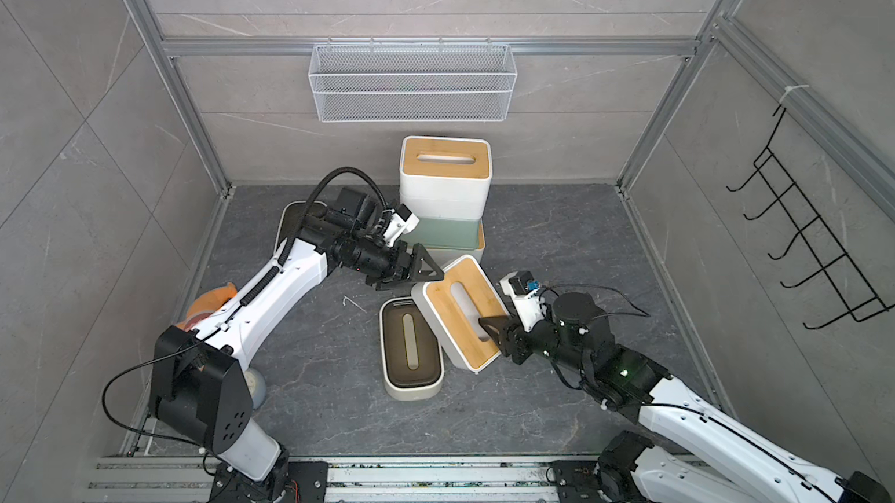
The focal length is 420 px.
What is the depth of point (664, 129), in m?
1.098
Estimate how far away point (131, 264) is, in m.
0.854
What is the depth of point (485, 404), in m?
0.847
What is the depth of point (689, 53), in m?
0.944
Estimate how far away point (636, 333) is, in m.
0.941
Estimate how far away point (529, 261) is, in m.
1.061
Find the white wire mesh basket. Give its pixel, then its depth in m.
(368, 93), 1.008 m
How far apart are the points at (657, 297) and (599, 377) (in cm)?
53.8
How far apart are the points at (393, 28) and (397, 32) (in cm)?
1.3
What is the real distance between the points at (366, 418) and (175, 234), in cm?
60.8
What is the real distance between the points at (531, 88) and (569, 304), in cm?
62.5
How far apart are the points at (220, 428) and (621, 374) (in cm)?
49.9
